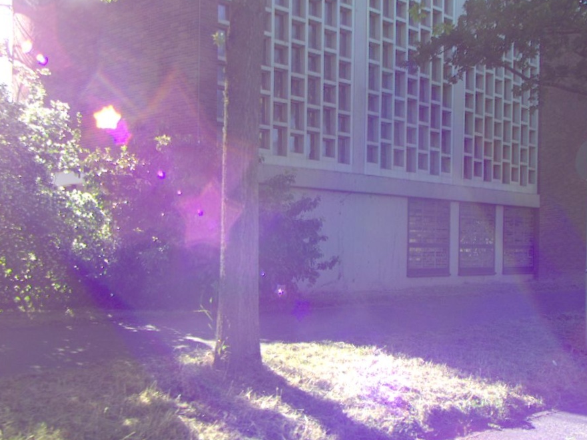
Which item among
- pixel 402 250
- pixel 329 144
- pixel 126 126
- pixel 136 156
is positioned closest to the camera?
pixel 136 156

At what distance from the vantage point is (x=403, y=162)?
19.6 m

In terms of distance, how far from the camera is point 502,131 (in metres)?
23.2

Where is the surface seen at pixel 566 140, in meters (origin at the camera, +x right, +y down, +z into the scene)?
(10.13, -2.83, 25.71)

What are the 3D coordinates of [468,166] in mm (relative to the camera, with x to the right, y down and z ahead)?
(5622, -1640, 22088)

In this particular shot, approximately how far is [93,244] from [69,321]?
5.58 feet

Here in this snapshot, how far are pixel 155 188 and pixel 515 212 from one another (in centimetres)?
1443

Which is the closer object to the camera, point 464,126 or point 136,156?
point 136,156

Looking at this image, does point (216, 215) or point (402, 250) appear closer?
point (216, 215)

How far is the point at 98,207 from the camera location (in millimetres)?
13873

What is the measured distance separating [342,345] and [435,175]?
13.2 m

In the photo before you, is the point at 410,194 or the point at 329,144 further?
the point at 410,194

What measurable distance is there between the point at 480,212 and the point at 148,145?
12.1 meters

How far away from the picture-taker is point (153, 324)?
34.1ft

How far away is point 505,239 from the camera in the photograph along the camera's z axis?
915 inches

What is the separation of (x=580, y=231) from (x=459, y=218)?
7532 mm

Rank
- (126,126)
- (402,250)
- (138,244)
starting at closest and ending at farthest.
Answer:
(138,244) → (126,126) → (402,250)

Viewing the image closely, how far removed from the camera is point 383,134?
19203 millimetres

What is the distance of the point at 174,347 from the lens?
847 centimetres

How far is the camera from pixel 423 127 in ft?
67.8

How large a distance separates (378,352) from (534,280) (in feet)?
50.2

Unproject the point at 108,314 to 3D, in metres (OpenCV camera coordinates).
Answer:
(-3.18, 1.56, 11.07)

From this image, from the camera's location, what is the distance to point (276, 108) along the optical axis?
660 inches
